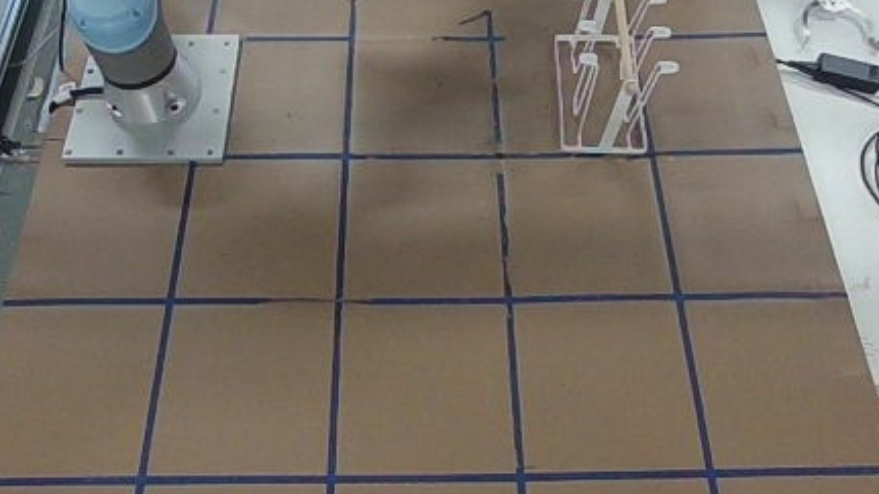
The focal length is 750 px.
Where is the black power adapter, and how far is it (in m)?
(855, 72), 1.327 m
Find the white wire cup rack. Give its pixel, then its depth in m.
(598, 109), 1.202 m
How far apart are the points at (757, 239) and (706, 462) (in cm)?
33.7
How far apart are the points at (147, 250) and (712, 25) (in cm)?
100.1
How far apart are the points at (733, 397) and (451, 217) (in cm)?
45.2
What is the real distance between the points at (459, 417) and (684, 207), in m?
0.464
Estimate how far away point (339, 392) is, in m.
1.000
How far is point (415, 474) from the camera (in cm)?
94.9
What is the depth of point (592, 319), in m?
1.046
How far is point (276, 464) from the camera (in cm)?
95.4
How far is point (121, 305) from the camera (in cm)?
105.9
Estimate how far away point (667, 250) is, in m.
1.095
